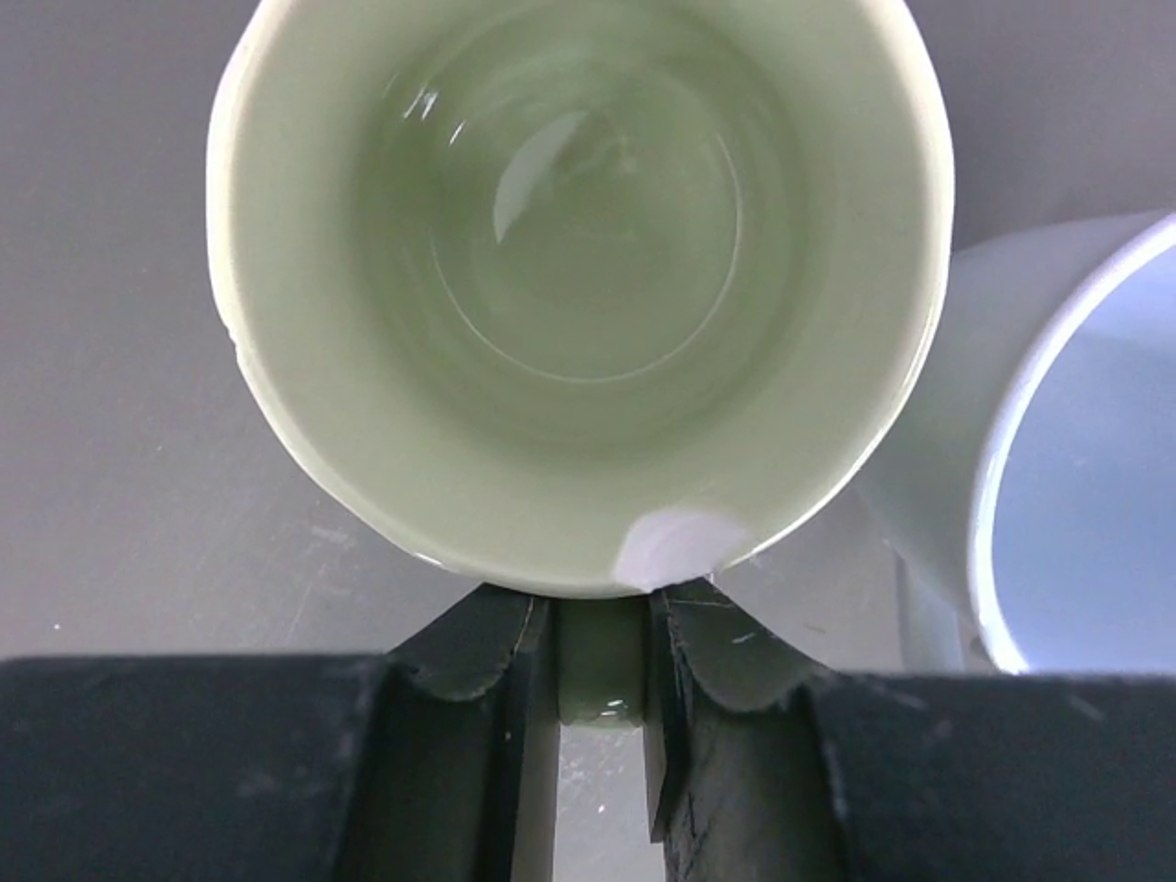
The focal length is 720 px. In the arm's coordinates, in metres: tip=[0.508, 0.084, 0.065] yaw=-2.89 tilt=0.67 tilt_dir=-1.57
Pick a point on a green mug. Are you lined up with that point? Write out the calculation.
Green mug: at (579, 278)
Spot straight below the gripper: (601, 534)
Error right in the image ~ -0.002 m
Error up in the image ~ 0.052 m
Image right, in the arm's axes = (cos(yaw), sin(yaw)) = (cos(-2.89), sin(-2.89)) = (-0.969, -0.249)
Image up, in the arm's axes = (-sin(yaw), cos(yaw)) = (0.249, -0.969)
Move = error right * image right + error up * image up = -0.002 * (-0.969, -0.249) + 0.052 * (0.249, -0.969) = (0.015, -0.050) m
Target = tip + move = (0.508, 0.084) + (0.015, -0.050) = (0.523, 0.034) m
Distance to move = sqrt(0.015**2 + (-0.050)**2) = 0.052 m
Lined up (within 0.02 m)? 0.052 >= 0.02, so no
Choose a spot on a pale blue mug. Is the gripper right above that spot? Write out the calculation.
Pale blue mug: at (1075, 460)
Spot straight below the gripper: (601, 534)
Error right in the image ~ 0.142 m
Error up in the image ~ 0.001 m
Image right, in the arm's axes = (cos(yaw), sin(yaw)) = (cos(-2.89), sin(-2.89)) = (-0.969, -0.249)
Image up, in the arm's axes = (-sin(yaw), cos(yaw)) = (0.249, -0.969)
Move = error right * image right + error up * image up = 0.142 * (-0.969, -0.249) + 0.001 * (0.249, -0.969) = (-0.137, -0.036) m
Target = tip + move = (0.508, 0.084) + (-0.137, -0.036) = (0.371, 0.048) m
Distance to move = sqrt((-0.137)**2 + (-0.036)**2) = 0.142 m
Lined up (within 0.02 m)? 0.142 >= 0.02, so no
